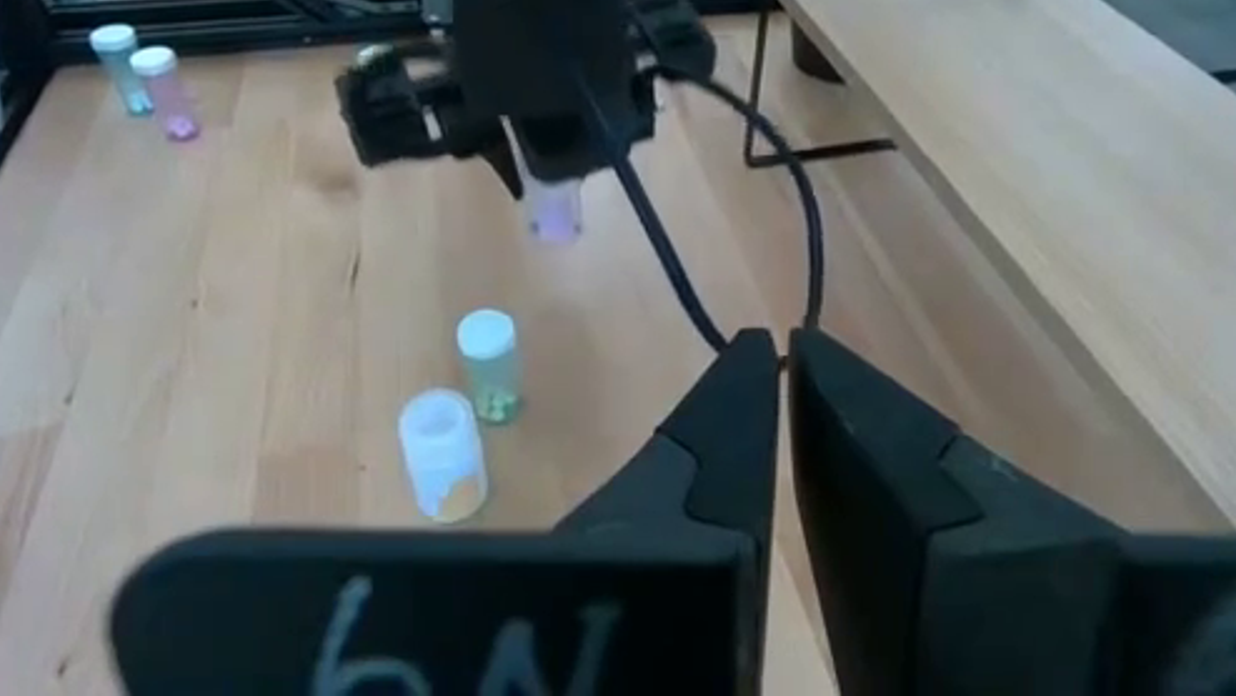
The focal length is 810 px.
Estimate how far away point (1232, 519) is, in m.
0.23
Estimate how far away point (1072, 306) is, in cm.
29.9
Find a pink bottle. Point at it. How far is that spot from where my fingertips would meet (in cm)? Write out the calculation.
Where the fingertips would meet: at (774, 379), depth ≈ 10.9 cm
Pink bottle: at (156, 71), depth ≈ 57.2 cm
Ahead = object depth − fingertip depth = 57.2 − 10.9 = 46.3 cm
Right of the fingertips ≈ -39.6 cm
Down from the fingertips ≈ -14.0 cm
Total distance = √(ahead² + right² + down²) = √(46.3² + (-39.6)² + (-14.0)²) = 62.5 cm
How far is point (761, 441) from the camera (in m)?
0.07
